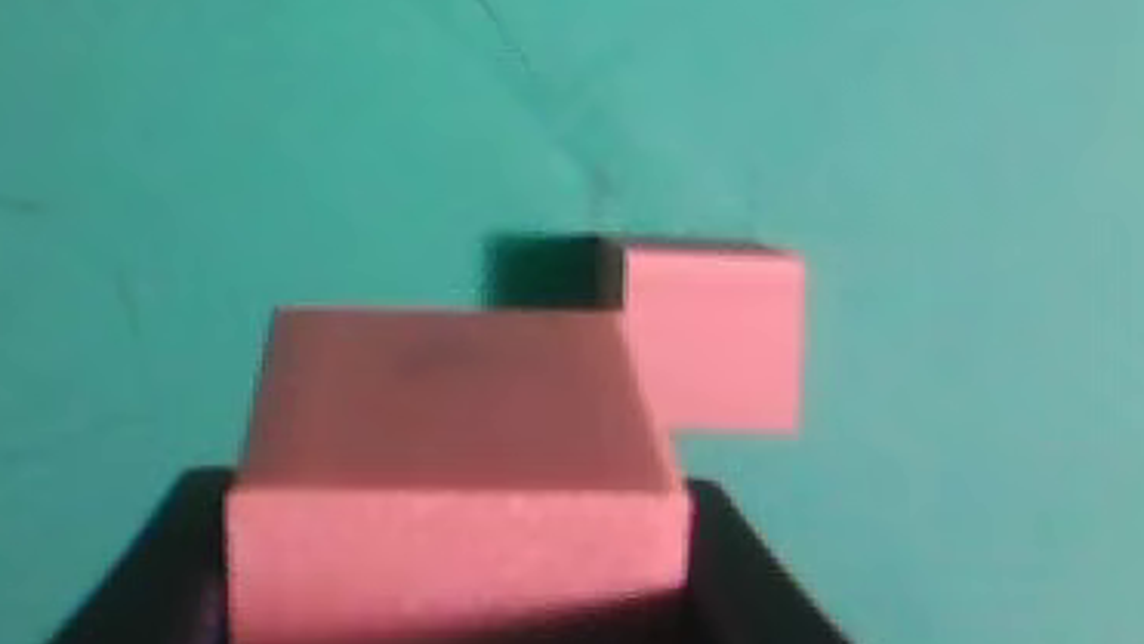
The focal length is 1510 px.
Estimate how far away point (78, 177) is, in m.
0.27
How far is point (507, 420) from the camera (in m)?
0.11
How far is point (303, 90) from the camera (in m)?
0.27
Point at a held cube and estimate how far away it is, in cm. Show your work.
Position in the image: (716, 334)
Edge pixels: (712, 248), (712, 429)
Apparent size = 429 - 248 = 181 px
Actual size ~ 3.0 cm
Distance from the camera = focal length * actual size / apparent size = 1510 * 3.0 / 181 = 25.0 cm
